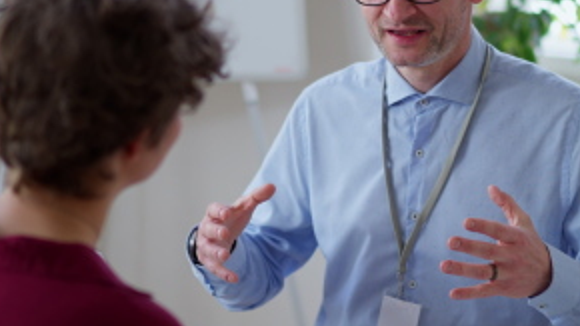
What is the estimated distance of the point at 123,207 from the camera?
13.0ft

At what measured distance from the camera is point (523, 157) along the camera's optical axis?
228cm

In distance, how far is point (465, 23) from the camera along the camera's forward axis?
2296 mm

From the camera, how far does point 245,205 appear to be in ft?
6.77

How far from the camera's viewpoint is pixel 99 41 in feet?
3.76

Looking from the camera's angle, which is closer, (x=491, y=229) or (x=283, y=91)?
(x=491, y=229)

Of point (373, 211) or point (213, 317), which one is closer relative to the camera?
point (373, 211)

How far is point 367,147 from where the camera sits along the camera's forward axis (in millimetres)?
2378

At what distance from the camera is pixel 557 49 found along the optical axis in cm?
399

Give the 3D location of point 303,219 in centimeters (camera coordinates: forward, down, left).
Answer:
(245, 9, -2)

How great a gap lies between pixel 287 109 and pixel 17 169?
2618 mm

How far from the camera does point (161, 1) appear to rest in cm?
118

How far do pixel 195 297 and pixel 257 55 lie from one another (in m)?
0.89

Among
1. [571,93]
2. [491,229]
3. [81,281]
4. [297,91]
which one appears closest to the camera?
[81,281]

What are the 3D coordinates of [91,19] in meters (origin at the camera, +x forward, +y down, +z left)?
(1.15, -0.11, 0.16)

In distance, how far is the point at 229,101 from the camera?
12.7 feet

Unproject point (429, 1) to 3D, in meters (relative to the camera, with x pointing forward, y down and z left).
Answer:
(2.24, -0.25, -0.21)

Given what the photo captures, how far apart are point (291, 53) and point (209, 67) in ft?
7.45

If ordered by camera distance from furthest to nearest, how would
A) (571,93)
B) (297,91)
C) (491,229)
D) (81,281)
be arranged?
(297,91), (571,93), (491,229), (81,281)

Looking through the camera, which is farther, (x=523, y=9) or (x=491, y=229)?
(x=523, y=9)

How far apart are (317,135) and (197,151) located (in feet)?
5.06

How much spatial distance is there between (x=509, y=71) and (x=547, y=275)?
51 centimetres

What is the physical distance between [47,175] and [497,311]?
1195mm
